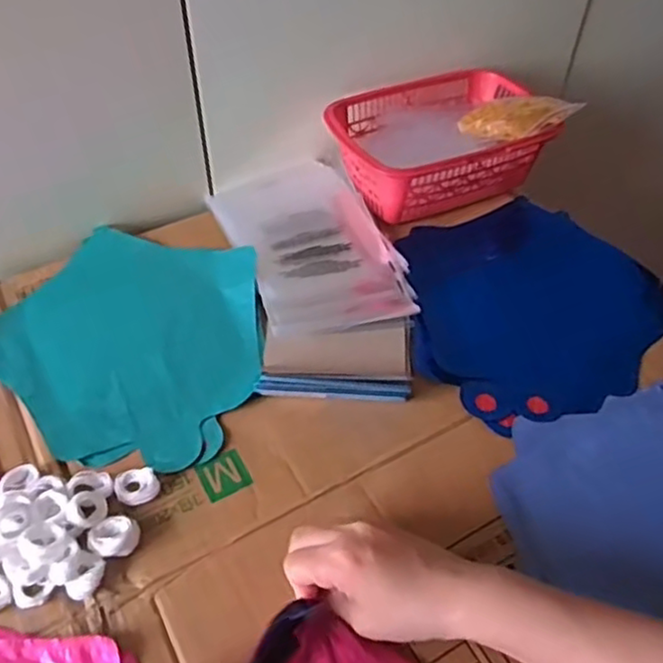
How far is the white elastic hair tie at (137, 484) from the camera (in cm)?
48.2
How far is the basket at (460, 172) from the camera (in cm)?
70.8
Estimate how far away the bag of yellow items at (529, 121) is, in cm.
67.6
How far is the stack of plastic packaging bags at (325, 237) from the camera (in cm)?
64.0
